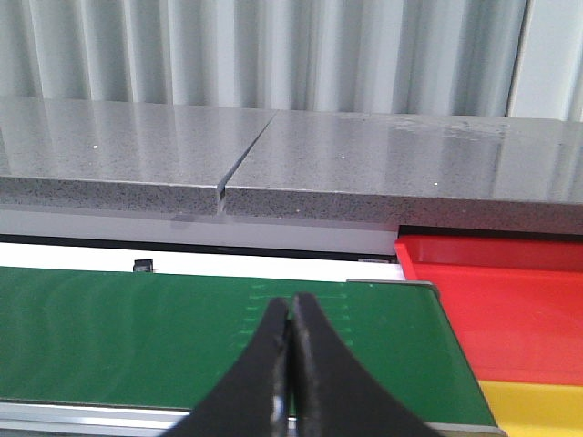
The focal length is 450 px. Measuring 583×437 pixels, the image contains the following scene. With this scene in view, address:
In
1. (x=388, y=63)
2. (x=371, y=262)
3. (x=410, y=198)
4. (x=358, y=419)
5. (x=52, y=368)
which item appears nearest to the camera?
(x=358, y=419)

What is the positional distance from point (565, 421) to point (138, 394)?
0.302m

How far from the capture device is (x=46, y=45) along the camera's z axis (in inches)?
44.56

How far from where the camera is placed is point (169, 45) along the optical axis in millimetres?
1087

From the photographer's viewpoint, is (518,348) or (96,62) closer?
(518,348)

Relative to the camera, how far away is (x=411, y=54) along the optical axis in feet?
3.486

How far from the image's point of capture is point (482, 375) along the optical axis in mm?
378

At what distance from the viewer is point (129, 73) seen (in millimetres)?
1141

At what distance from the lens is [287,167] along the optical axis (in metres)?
0.623

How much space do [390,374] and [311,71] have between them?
91.7cm

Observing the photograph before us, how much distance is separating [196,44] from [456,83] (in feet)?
2.071

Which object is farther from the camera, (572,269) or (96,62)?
(96,62)

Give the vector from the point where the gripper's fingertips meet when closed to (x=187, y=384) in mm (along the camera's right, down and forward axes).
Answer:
(-65, 75, 157)

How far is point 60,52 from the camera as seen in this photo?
114.7 cm

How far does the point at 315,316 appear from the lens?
9.9 centimetres

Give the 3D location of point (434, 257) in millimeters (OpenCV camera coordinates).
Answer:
(180, 61, 558)

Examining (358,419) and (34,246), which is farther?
(34,246)

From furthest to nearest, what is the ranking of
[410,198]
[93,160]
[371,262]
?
[93,160] > [371,262] > [410,198]

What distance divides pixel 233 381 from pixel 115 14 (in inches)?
48.07

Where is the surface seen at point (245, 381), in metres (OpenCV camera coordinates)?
(-0.007, 0.029, 0.075)

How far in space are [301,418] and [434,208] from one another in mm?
472

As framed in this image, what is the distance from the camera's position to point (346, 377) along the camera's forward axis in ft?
0.248

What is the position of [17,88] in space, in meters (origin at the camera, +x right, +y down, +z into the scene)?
(-0.712, -0.313, 1.189)

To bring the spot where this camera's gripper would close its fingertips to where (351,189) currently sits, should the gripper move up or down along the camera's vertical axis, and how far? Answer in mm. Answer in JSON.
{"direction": "up", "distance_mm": 54}

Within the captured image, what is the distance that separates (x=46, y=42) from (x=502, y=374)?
3.996 feet

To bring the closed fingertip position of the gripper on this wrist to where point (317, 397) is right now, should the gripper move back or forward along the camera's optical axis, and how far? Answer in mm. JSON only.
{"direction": "back", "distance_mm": 46}

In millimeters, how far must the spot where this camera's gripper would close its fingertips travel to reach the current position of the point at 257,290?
260
